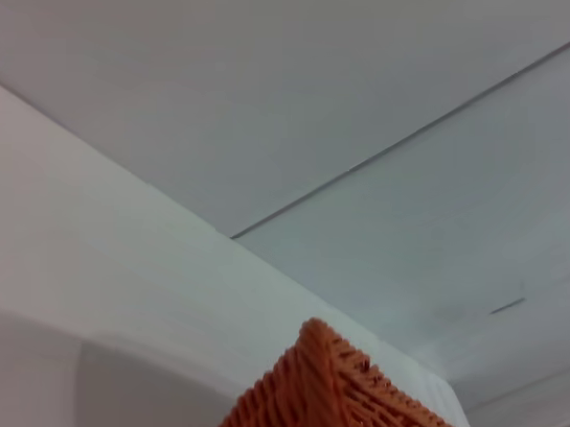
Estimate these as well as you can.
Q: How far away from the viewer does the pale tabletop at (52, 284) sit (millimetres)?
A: around 289 millimetres
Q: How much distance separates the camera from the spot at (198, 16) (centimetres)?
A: around 33.2 centimetres
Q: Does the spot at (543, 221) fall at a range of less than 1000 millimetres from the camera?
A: yep
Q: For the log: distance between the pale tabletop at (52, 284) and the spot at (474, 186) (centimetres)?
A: around 36.5 centimetres
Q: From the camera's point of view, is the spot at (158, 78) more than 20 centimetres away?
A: yep
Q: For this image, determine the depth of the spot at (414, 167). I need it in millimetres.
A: around 491 millimetres
